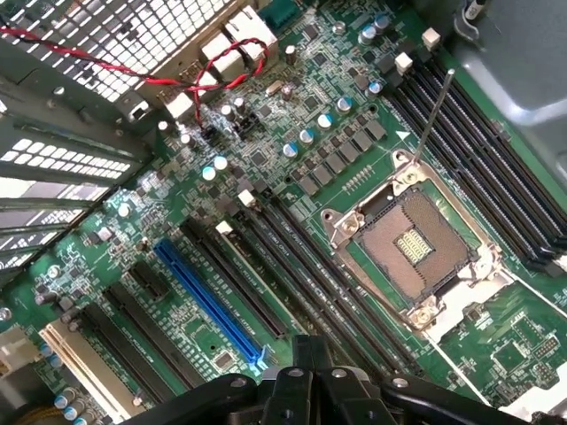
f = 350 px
> Would you say the point at 47,27 or the point at 307,212 is farther from the camera?
The point at 307,212
> How far is the point at 226,190 to the point at 47,27? Roughly is fine.
~12 cm
> Based on this photo, what's the distance between the point at 516,237 and the point at 307,212? Roughly is fine.
~13 cm
> depth of the point at 415,185
Roughly is fine.
~21 cm
> Give me the range from the camera to the point at 516,237. Roughly is fine.
~21 cm
> Q: distance between the point at 415,185 and the point at 164,127? Roughly is fine.
~15 cm
> distance from camera to the point at 463,81? Roughly is fine.
~21 cm
